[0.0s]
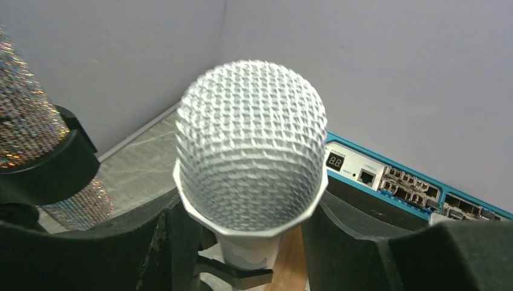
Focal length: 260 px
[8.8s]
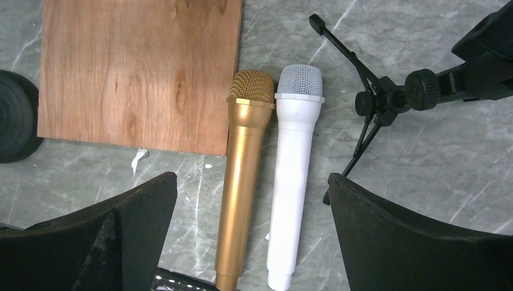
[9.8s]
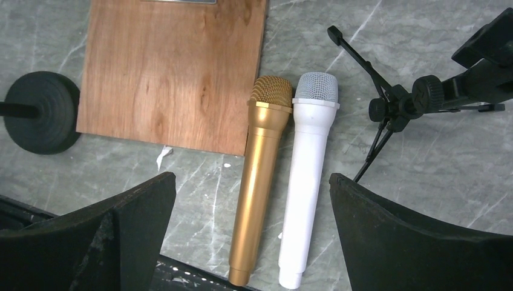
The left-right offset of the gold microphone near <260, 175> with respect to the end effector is 0.4 centimetres to the right.
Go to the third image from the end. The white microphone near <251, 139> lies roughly 8.2 centimetres from the fingertips.
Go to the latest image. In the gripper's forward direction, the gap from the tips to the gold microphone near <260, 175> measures 7.3 centimetres.
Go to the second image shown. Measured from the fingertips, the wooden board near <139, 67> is 21.5 centimetres away.
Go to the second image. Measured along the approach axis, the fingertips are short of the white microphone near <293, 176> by 6.2 centimetres.
